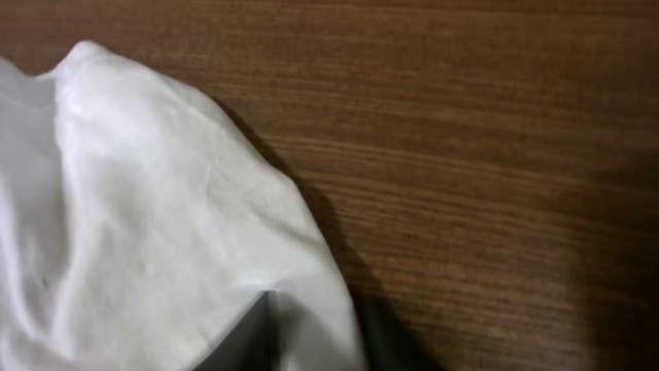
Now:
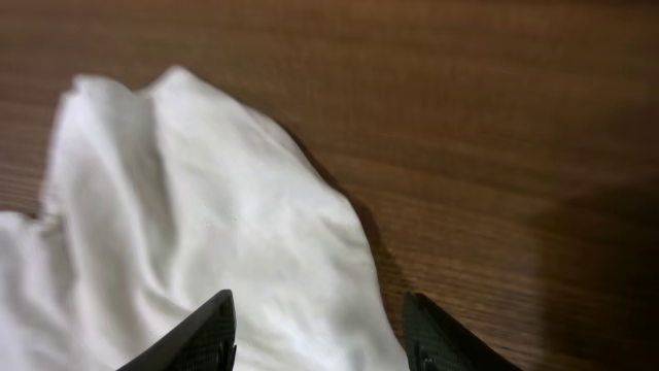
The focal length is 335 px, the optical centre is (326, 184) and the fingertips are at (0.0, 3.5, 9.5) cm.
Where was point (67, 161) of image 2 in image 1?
out of view
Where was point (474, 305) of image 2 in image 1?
[486, 330]
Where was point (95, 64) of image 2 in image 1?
out of view
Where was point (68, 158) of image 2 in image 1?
out of view
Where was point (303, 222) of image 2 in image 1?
[236, 219]
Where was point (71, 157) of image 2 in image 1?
out of view
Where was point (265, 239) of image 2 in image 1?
[182, 246]
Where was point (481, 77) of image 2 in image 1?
[468, 28]
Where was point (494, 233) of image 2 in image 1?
[506, 224]
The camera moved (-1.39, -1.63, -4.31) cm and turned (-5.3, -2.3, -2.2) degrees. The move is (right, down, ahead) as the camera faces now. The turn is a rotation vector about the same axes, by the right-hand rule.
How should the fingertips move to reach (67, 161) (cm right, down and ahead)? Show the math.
Same point in image 1: out of view, so can't triangulate
Depth by eye ≈ 17.8 cm
Right of the camera = (x − centre x) × depth / focal length = (67 − 326) × 17.8 / 335 = -13.8 cm
Down from the camera = (y − centre y) × depth / focal length = (161 − 184) × 17.8 / 335 = -1.2 cm
Offset = (right, down, depth) − fingertips = (-13.8, -1.2, 17.8) − (0.0, 3.5, 9.5) = (-13.8, -4.7, 8.3) cm
Between the fingers? no
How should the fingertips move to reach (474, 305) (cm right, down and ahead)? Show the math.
Same point in image 1: (486, 330)
Lens distortion: small
Without the rotation = (486, 330) rotated by (5.3, 2.3, 2.2) degrees = (492, 303)
Parallax in x = 492 − 474 = 18 px
Pixels from centre = 492 − 326 = 166 px
Depth = (focal length × move right − pixels from centre × move ahead) / parallax = (335 × (-1.39) − 166 × (-4.31)) / 18 = (-465.65 − (-715.46)) / 18 = 249.81 / 18 = 13.9 cm
Right of the camera = (x − centre x) × depth / focal length = (474 − 326) × 13.9 / 335 = 6.1 cm
Down from the camera = (y − centre y) × depth / focal length = (305 − 184) × 13.9 / 335 = 5.0 cm
Offset = (right, down, depth) − fingertips = (6.1, 5.0, 13.9) − (0.0, 3.5, 9.5) = (6.1, 1.5, 4.4) cm
Between the fingers? no
